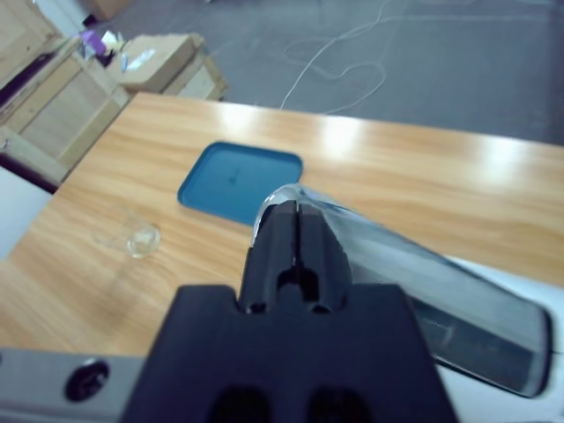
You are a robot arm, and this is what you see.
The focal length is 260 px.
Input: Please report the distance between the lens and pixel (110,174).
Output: about 62.0 cm
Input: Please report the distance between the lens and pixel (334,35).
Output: about 194.9 cm
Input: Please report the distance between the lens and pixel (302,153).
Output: about 51.1 cm
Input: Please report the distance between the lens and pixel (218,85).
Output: about 135.6 cm
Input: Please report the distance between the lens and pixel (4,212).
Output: about 69.8 cm
